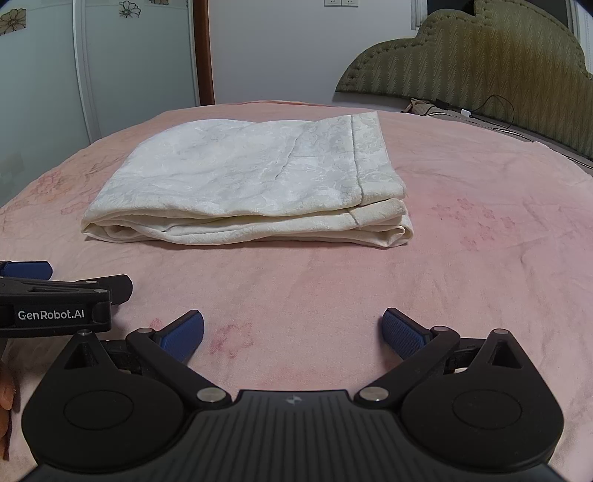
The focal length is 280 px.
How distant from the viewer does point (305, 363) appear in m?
0.125

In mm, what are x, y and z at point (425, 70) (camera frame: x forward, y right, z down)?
(1007, 615, -855)

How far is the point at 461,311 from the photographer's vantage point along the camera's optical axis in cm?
14.4

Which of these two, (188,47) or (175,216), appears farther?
(188,47)

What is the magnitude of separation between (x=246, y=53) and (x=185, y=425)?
159.9 cm

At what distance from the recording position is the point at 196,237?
18.4 centimetres

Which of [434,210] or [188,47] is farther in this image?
[188,47]

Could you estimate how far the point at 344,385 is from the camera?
11.5cm

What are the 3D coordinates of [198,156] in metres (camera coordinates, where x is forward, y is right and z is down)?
(0.263, -0.101, -0.097)

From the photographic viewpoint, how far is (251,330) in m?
0.141

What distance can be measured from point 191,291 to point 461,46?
148.1cm

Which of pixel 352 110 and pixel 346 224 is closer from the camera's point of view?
pixel 346 224

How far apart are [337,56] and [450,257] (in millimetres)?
1344

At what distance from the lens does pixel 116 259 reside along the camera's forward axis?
0.597 feet

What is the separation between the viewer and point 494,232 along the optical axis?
8.12 inches

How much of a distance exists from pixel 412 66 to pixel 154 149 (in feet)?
4.221

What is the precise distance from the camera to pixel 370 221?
6.99 inches
